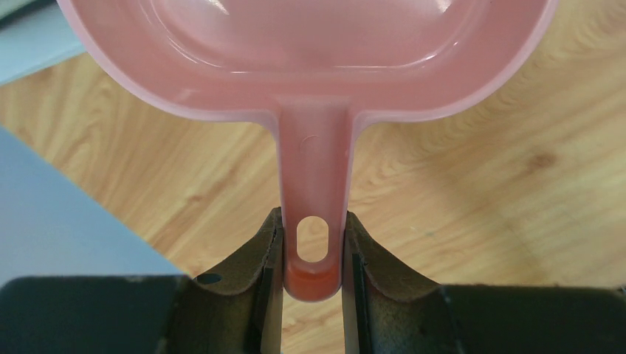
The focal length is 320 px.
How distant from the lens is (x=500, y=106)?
18.4cm

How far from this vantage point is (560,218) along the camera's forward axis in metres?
0.207

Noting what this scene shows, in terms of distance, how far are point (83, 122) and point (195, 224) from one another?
13.7 centimetres

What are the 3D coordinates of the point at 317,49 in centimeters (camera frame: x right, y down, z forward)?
(0.0, -4.6, 11.3)

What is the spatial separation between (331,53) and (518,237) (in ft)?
0.635

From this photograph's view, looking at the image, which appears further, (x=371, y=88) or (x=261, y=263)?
(x=371, y=88)

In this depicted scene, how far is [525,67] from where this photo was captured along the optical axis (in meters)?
0.170

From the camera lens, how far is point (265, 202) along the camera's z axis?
0.898ft

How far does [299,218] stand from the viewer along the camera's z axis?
0.120 metres

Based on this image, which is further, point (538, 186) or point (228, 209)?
point (228, 209)

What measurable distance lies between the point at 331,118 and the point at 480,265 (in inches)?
7.95

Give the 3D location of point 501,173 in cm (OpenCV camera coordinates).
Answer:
(11.7, -0.4, 20.3)

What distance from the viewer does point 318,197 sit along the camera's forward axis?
0.116m

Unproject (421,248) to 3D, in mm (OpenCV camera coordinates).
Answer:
(81, 54, 251)

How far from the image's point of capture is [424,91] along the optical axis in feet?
0.367

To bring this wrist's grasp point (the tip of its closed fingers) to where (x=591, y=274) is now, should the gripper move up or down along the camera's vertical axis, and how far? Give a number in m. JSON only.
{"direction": "down", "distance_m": 0.049}

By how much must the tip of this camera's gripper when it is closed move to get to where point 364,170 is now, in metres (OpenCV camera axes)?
(0.034, -0.024, 0.081)

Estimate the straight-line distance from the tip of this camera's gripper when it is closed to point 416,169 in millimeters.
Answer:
100

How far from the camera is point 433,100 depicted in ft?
0.351

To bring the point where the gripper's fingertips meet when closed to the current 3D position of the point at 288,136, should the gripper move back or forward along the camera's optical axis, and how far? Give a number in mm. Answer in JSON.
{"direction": "back", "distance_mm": 43}

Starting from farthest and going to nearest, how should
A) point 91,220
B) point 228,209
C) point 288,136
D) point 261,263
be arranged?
point 91,220 → point 228,209 → point 288,136 → point 261,263

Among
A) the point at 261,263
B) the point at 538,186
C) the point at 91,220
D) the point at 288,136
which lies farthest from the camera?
the point at 91,220

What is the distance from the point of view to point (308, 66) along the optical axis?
0.116 m

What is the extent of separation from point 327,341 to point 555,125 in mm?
298

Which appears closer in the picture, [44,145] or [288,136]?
[288,136]

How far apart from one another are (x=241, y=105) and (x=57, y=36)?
0.240m

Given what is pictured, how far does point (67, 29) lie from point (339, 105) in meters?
0.251
